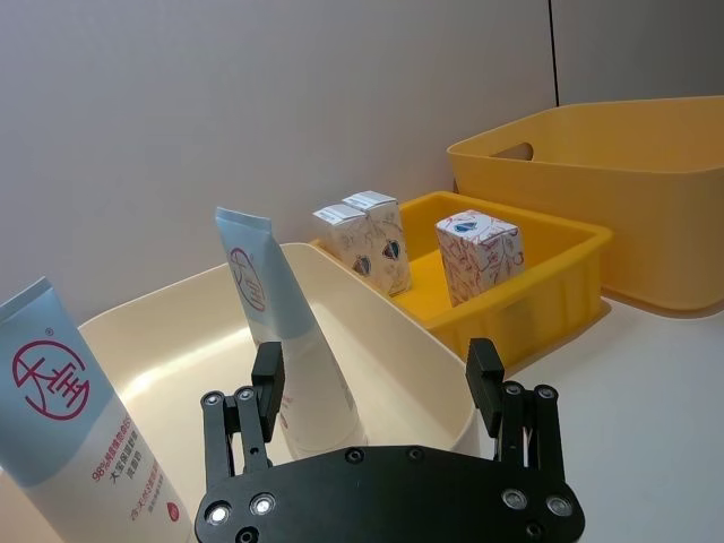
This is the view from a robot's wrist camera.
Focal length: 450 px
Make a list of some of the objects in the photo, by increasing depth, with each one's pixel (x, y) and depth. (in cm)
blue and white tube: [68, 440]; 19.2 cm
blue and white tube: [319, 414]; 25.8 cm
yellow plastic bin: [651, 172]; 29.8 cm
small white patterned box: [480, 251]; 29.8 cm
yellow plastic bin: [558, 293]; 32.6 cm
small white patterned box: [344, 231]; 42.0 cm
small white patterned box: [390, 259]; 45.2 cm
cream plastic bin: [162, 351]; 45.7 cm

